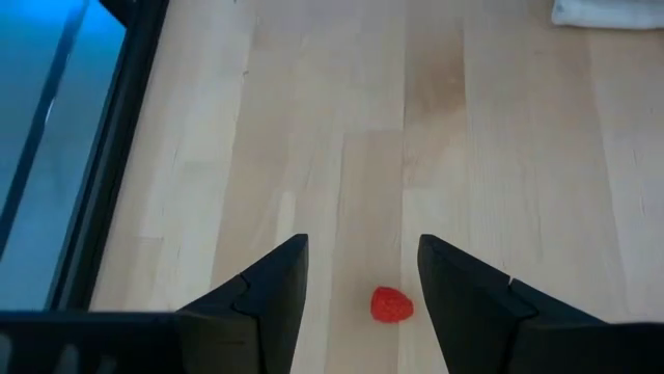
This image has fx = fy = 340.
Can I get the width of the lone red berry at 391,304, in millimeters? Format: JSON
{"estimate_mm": 28}
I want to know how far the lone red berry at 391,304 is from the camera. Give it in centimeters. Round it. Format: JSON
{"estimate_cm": 21}
